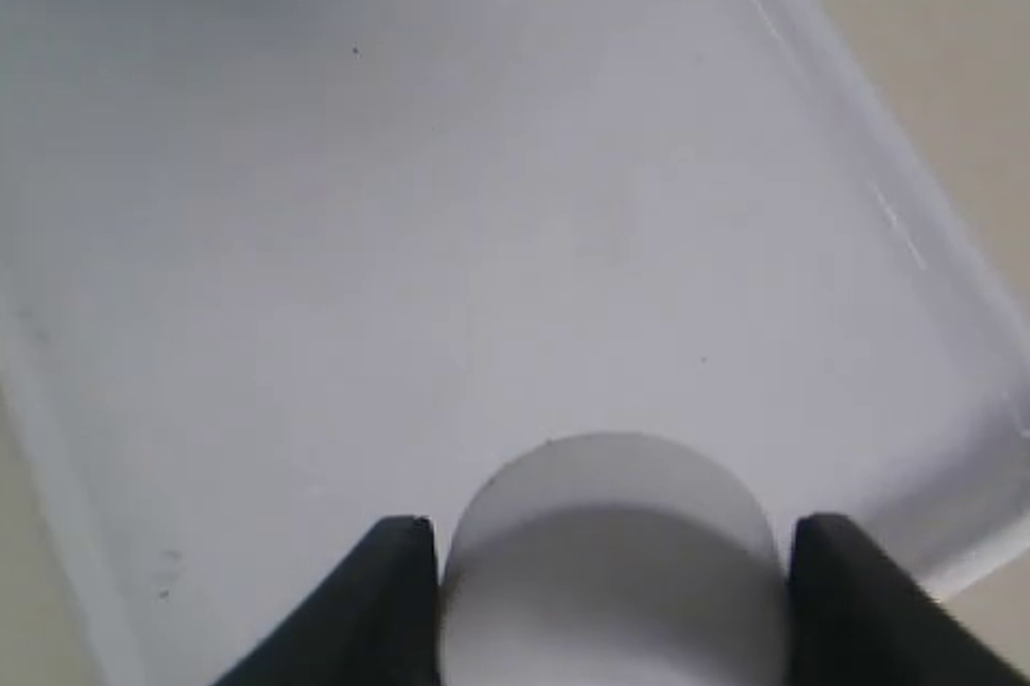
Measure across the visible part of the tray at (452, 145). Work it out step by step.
Actual size ≈ 20.5 cm
Edge pixels: (14, 414), (877, 100)
Apparent size = √((877 - 14)² + (414 - 100)²) = 918 px
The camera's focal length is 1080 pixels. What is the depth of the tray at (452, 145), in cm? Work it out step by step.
Distance from the camera = focal length · actual size / apparent size = 1080 · 20.5 / 918 = 24.1 cm
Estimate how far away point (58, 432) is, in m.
0.212
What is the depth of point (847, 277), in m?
0.253
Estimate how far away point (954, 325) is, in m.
0.251
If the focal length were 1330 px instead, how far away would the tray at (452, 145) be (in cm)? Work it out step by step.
Distance from the camera = focal length · actual size / apparent size = 1330 · 20.5 / 918 = 29.7 cm
